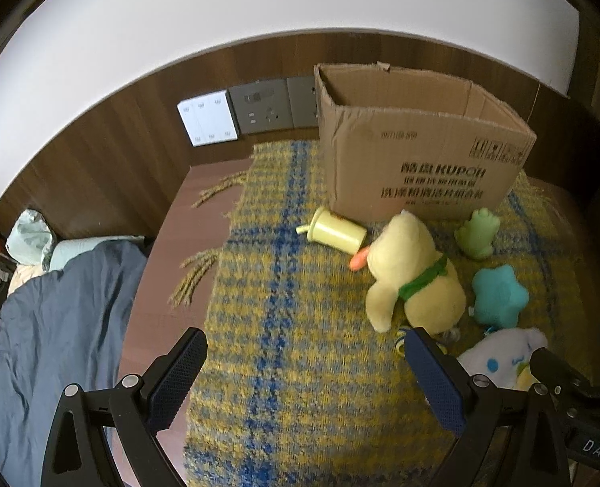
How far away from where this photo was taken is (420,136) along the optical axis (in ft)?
0.56

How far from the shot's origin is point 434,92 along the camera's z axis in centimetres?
24.4

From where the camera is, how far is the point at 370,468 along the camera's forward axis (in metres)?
0.13

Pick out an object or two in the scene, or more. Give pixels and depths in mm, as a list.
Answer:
- yellow-and-blue plaid cloth (292, 349): 204 mm
- brown table (164, 245): 311 mm

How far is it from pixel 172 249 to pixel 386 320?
10.87 inches

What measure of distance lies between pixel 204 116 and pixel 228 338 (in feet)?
1.00

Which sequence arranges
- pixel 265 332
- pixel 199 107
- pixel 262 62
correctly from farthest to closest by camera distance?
pixel 199 107
pixel 262 62
pixel 265 332

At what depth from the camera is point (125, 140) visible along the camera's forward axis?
0.34 m

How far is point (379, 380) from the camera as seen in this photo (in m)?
0.17

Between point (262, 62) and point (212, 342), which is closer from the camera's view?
point (212, 342)

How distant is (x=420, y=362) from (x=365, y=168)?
163 millimetres

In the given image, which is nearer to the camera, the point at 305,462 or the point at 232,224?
the point at 305,462

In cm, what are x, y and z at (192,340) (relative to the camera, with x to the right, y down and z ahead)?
(-4.6, 4.0, 9.1)

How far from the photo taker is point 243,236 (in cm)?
28.1

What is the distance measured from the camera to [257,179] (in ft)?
1.11

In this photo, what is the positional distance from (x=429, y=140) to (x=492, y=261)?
0.16 m

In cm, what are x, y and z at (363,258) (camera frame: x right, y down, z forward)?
(6.0, 1.4, 22.8)

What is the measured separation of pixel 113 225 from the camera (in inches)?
22.49
